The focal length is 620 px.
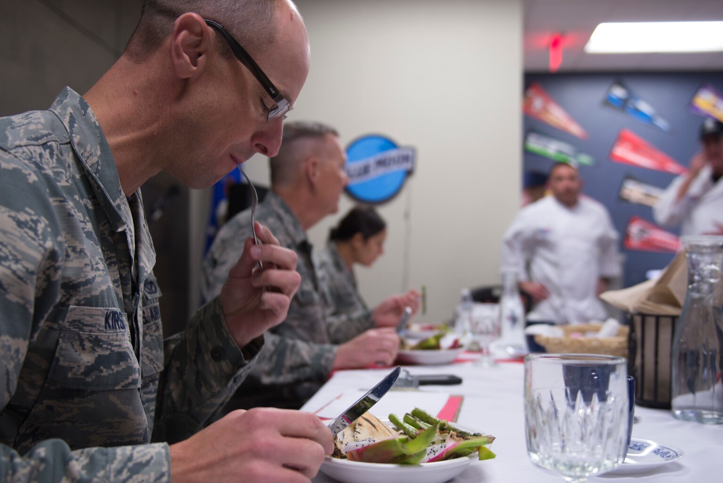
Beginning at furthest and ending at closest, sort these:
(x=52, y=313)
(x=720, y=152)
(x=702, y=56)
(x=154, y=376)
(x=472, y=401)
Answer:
1. (x=702, y=56)
2. (x=720, y=152)
3. (x=472, y=401)
4. (x=154, y=376)
5. (x=52, y=313)

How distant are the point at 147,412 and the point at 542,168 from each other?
19.2 feet

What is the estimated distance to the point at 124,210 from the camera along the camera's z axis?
87cm

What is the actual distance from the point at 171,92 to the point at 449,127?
136 inches

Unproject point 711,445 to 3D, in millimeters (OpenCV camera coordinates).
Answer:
(516, 300, 900)

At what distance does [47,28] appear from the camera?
2.57 m

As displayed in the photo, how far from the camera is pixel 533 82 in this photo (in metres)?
6.37

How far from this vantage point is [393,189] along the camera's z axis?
13.8 feet

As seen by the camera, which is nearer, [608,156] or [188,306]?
[188,306]

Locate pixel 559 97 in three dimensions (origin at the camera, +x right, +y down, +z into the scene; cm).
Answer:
(202, -147, 634)

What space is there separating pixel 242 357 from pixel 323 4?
147 inches

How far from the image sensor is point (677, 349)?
106 centimetres

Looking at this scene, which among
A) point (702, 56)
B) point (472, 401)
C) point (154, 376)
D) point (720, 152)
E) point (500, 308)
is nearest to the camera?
point (154, 376)

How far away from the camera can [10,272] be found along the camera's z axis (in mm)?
587

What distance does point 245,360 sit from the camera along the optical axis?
111 centimetres

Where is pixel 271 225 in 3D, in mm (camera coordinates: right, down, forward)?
(-306, -52, 2095)

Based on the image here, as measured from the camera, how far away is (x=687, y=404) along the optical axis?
105 centimetres

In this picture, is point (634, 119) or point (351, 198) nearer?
point (351, 198)

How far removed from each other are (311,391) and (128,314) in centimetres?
97

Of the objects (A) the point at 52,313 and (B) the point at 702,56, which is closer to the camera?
(A) the point at 52,313

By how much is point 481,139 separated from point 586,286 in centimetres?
134

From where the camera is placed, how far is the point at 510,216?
4.19 meters

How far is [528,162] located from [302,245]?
471 cm
